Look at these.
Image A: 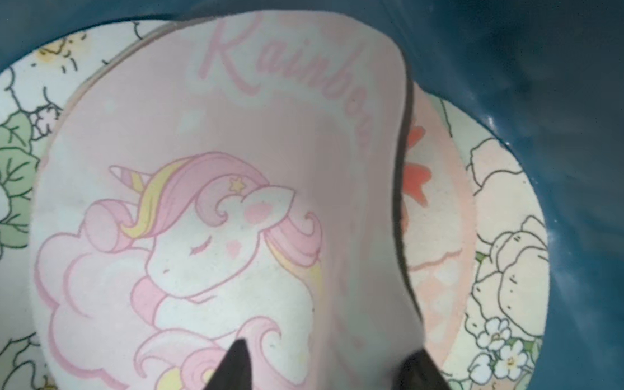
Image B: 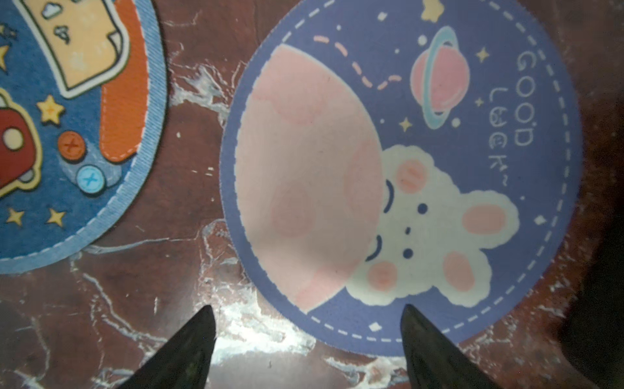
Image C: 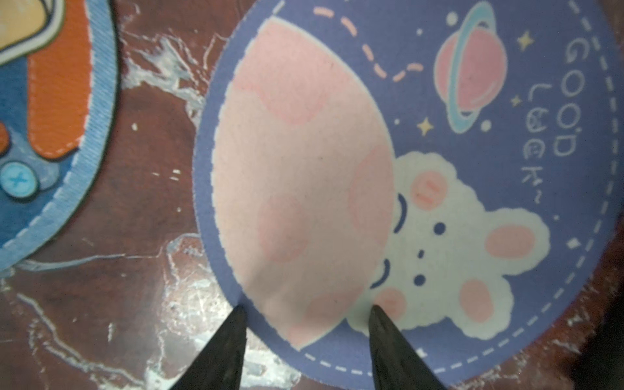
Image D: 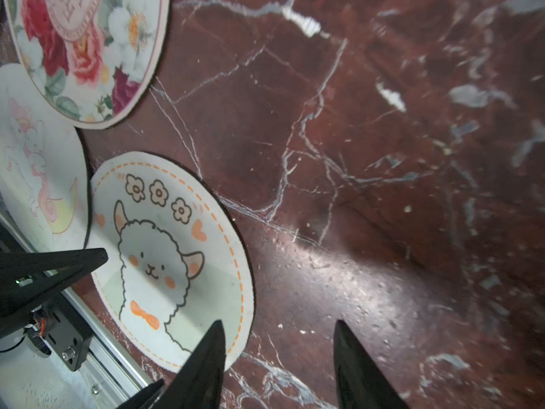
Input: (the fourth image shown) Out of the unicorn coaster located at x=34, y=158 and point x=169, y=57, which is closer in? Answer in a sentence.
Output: Between the unicorn coaster located at x=34, y=158 and point x=169, y=57, the lens is nearest to point x=169, y=57.
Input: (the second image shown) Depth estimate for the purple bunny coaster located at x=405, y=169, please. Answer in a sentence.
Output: The purple bunny coaster located at x=405, y=169 is at a depth of 108 mm.
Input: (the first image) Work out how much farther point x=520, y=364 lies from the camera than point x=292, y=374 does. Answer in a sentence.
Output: Subtracting the depth of point x=292, y=374 from that of point x=520, y=364 gives 26 mm.
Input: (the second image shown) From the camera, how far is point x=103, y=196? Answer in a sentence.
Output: The camera depth at point x=103, y=196 is 107 mm.
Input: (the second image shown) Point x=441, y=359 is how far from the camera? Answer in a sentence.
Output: Along the camera's viewing axis, point x=441, y=359 is 68 mm out.
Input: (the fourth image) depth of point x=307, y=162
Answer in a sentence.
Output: From the lens, point x=307, y=162 is about 120 mm away.
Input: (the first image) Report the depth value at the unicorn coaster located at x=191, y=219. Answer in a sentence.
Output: Looking through the camera, the unicorn coaster located at x=191, y=219 is about 144 mm away.
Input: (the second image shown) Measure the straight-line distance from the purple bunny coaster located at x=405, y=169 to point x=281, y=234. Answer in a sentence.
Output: As the crow flies, the purple bunny coaster located at x=405, y=169 to point x=281, y=234 is 69 mm.
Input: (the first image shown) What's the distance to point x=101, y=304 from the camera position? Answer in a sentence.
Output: The photo places point x=101, y=304 at a depth of 148 mm.
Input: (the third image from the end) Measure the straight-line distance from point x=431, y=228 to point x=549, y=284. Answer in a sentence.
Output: The vector from point x=431, y=228 to point x=549, y=284 has a length of 73 mm.
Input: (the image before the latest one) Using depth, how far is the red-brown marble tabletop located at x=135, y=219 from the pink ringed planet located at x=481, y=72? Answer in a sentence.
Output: The red-brown marble tabletop located at x=135, y=219 and the pink ringed planet located at x=481, y=72 are 146 mm apart.
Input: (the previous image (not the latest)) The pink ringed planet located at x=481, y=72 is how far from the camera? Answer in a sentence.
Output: The depth of the pink ringed planet located at x=481, y=72 is 83 mm.
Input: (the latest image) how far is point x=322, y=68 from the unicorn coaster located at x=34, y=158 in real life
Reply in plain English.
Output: Straight-line distance, the unicorn coaster located at x=34, y=158 to point x=322, y=68: 281 mm.
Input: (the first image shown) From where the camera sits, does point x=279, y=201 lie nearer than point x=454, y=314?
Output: Yes
